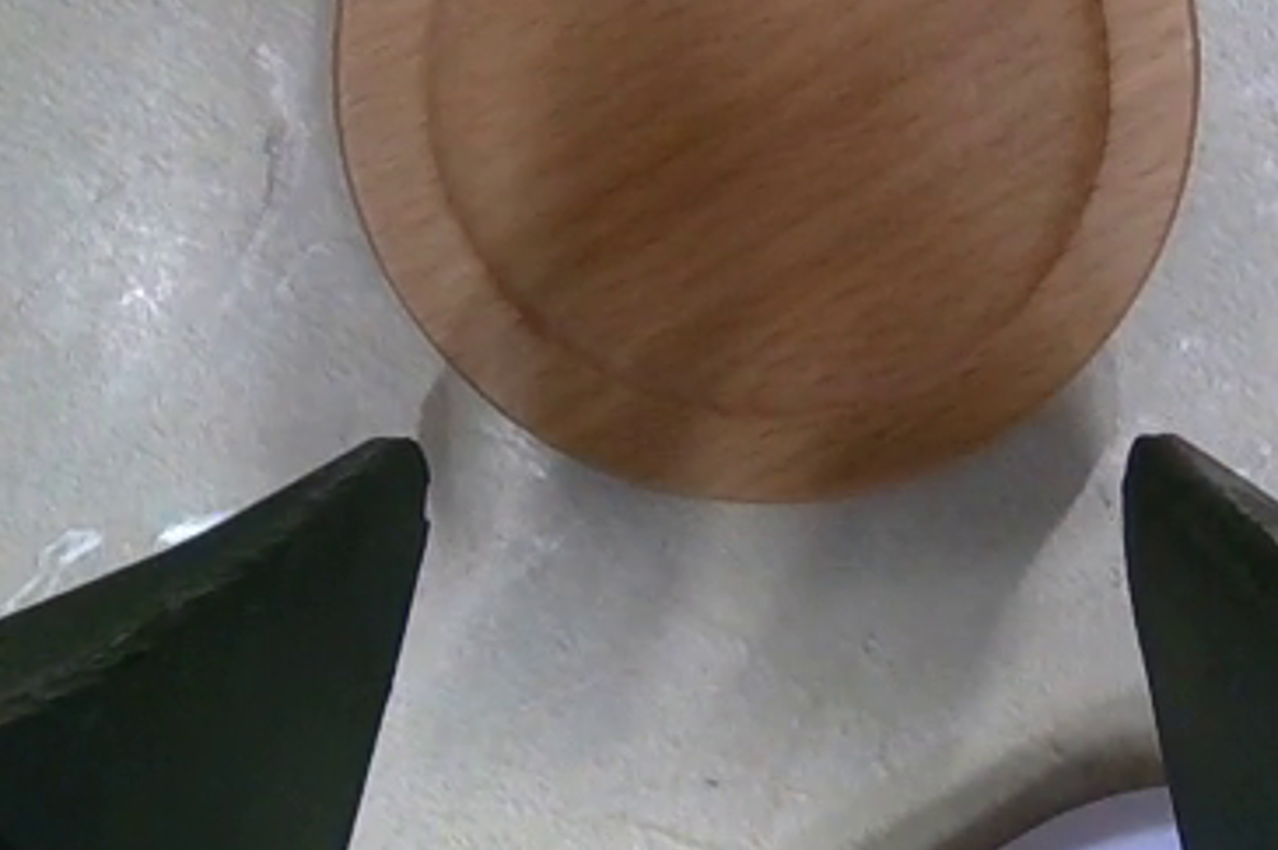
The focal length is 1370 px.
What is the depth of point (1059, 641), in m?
0.166
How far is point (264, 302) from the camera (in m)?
0.149
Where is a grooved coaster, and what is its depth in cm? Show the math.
Position in the image: (772, 22)
Opposite edges: (337, 69), (1195, 69)
Span in pixels = 1195 - 337 = 858 px
Real span ~ 9.1 cm
Distance from the camera = focal length * real span / span in pixels = 1370 * 9.1 / 858 = 14.5 cm
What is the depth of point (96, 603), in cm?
9.6
